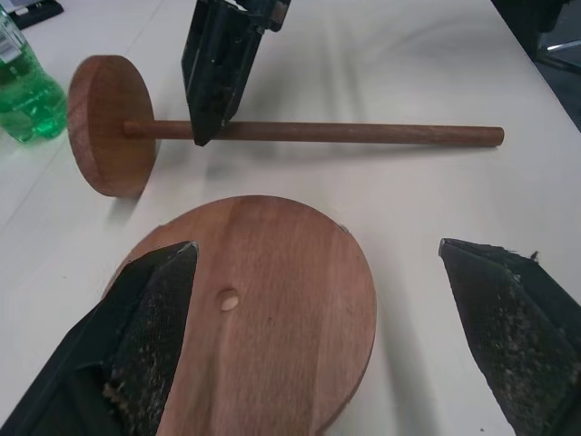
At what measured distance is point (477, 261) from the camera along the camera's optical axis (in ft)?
0.271

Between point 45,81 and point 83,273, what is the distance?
0.633ft

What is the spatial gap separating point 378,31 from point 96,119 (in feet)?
0.840

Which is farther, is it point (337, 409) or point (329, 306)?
point (329, 306)

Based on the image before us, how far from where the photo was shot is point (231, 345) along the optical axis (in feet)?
0.526

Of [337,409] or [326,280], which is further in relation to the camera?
[326,280]

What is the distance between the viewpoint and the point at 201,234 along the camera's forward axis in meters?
0.204

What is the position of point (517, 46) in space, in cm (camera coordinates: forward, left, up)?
(27.8, -17.9, 13.6)

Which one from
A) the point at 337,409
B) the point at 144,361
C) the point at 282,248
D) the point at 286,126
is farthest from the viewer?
the point at 286,126

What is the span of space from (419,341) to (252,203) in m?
0.115

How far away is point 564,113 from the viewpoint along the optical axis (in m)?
0.226

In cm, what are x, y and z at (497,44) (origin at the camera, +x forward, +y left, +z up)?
(28.4, -16.7, 14.1)

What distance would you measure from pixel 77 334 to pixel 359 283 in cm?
12.8

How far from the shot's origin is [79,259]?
0.224 meters

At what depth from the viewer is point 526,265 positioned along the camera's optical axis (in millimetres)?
73

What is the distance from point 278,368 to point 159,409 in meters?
0.086

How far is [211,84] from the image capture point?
0.615 ft

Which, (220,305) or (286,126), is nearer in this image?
(220,305)

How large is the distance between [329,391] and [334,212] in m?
0.099

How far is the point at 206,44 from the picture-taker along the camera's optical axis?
0.579ft

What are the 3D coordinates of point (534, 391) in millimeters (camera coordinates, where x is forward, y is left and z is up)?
(64, -44, -32)

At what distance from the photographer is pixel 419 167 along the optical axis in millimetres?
217

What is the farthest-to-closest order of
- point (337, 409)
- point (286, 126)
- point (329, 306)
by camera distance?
point (286, 126), point (329, 306), point (337, 409)
